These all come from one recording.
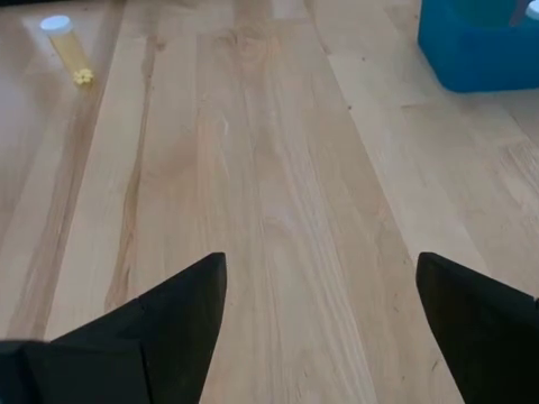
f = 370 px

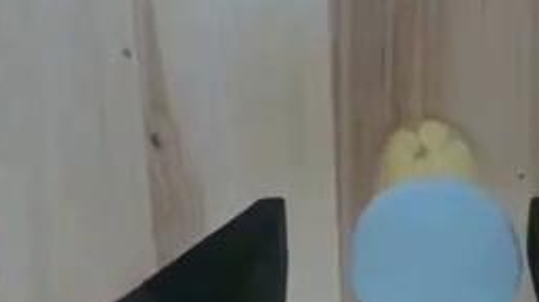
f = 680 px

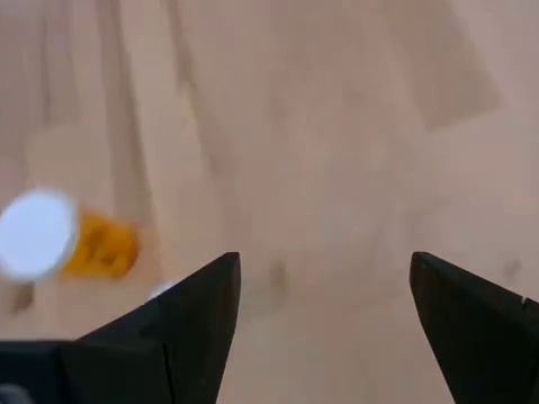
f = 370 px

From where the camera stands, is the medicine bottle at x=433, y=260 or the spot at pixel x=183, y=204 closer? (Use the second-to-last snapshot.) Measured from the camera, the closer of the medicine bottle at x=433, y=260 and the spot at pixel x=183, y=204 is the medicine bottle at x=433, y=260.
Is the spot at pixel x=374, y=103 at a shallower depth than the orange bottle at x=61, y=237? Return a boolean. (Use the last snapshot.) False
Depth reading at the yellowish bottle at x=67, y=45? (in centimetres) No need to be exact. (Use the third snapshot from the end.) Seen from the camera, the yellowish bottle at x=67, y=45 lies at a depth of 35 cm.
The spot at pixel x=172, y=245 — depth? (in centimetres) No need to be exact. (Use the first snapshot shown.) The depth of the spot at pixel x=172, y=245 is 26 cm.
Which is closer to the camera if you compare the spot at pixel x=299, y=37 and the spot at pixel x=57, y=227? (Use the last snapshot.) Weighing the spot at pixel x=299, y=37 against the spot at pixel x=57, y=227 for camera distance, the nearer is the spot at pixel x=57, y=227.
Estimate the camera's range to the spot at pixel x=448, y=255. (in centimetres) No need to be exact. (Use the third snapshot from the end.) The distance between the lens and the spot at pixel x=448, y=255 is 24 cm.
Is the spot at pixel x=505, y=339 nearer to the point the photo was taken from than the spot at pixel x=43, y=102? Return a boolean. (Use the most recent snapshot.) True
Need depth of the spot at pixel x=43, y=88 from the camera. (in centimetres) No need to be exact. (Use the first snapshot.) The spot at pixel x=43, y=88 lies at roughly 39 cm from the camera.
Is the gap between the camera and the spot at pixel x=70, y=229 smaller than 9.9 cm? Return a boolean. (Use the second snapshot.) False
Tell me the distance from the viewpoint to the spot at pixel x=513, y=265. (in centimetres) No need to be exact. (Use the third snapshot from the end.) The z-distance from the camera to the spot at pixel x=513, y=265 is 23 cm.
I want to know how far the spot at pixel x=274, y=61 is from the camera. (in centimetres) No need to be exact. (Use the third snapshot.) The estimated depth of the spot at pixel x=274, y=61 from the camera is 26 cm.
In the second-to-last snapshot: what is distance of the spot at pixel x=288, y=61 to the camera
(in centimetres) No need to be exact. The range from the camera to the spot at pixel x=288, y=61 is 16 cm.
